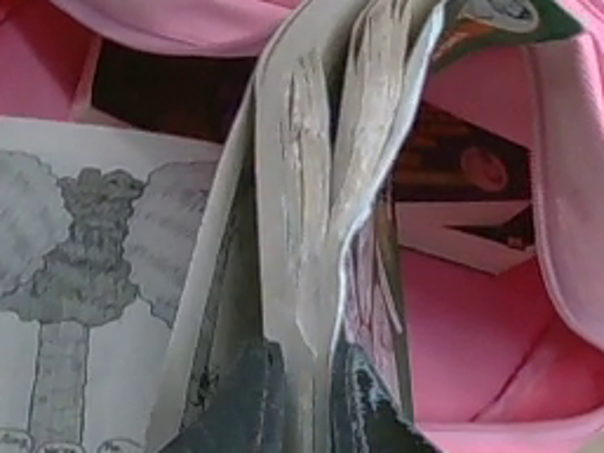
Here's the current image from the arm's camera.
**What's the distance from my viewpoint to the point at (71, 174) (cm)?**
The point at (71, 174) sits 25.4 centimetres from the camera.

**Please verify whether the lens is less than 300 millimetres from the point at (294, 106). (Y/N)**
Y

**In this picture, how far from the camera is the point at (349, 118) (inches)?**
The estimated depth of the point at (349, 118) from the camera is 6.0 inches.

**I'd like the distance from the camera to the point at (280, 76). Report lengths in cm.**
Relative to the camera, the point at (280, 76) sits at a depth of 15.8 centimetres.

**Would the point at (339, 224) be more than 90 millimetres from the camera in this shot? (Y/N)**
Y

